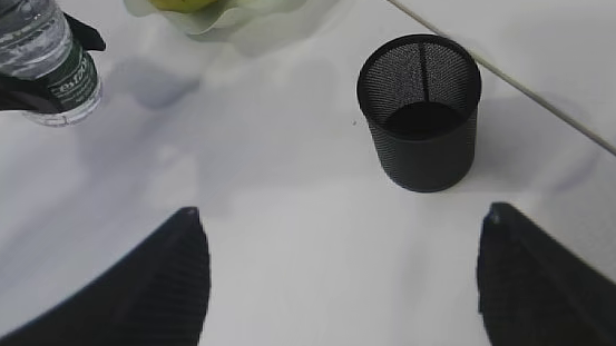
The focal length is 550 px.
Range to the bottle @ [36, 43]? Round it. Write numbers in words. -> thirty-five centimetres
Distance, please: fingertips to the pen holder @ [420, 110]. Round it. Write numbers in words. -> thirty-five centimetres
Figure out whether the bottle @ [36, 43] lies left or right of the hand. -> left
